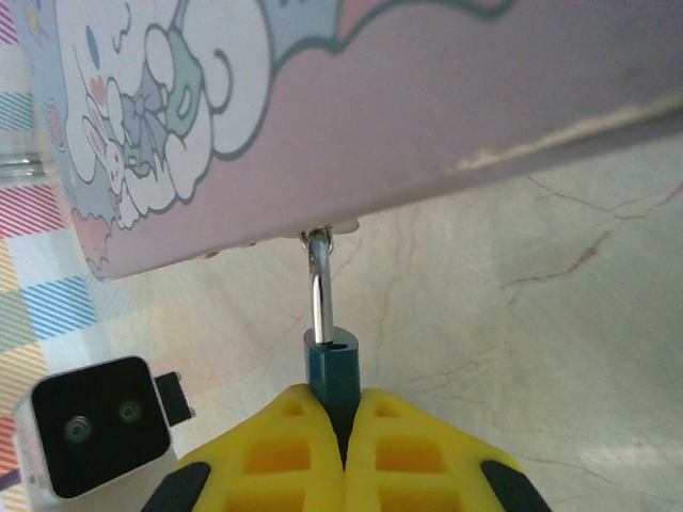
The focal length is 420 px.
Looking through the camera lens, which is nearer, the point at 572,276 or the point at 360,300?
the point at 572,276

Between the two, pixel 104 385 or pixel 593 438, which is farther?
pixel 104 385

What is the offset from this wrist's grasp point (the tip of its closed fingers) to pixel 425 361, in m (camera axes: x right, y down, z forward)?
(0.028, -0.001, 0.046)

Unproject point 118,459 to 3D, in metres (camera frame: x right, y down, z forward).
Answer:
(-0.080, 0.074, 0.152)

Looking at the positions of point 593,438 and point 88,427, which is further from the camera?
point 88,427

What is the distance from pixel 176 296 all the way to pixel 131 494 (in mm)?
177

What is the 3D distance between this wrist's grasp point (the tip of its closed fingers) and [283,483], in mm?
36

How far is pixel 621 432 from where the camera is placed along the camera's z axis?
97 millimetres

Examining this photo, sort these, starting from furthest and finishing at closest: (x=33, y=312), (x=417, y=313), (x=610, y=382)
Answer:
(x=33, y=312), (x=417, y=313), (x=610, y=382)

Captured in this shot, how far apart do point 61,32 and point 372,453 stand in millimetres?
109

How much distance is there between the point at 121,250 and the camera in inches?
4.10

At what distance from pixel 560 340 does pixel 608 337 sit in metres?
0.011

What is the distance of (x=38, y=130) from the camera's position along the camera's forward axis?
0.641 meters

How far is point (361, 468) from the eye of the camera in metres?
0.061

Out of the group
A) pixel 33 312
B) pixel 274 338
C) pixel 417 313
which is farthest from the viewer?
pixel 33 312

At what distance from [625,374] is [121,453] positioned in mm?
163

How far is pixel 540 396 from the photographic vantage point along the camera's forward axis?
0.111 meters

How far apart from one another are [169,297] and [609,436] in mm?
302

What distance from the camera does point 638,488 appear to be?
9.7 centimetres

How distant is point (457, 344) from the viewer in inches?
5.02

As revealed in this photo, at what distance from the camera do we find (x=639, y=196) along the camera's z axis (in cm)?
8.4

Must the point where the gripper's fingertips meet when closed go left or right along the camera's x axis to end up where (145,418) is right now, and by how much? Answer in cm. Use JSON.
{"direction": "left", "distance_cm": 7.7}

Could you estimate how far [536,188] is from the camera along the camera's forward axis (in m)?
0.099

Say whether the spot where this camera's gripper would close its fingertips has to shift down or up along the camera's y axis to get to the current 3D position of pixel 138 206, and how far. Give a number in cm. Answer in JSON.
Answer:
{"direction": "up", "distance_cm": 4.6}

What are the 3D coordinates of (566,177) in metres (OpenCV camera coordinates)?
(0.051, -0.018, 0.093)

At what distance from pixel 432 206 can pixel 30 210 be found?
79.0cm

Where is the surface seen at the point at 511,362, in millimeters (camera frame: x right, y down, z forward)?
(48, 29, 115)
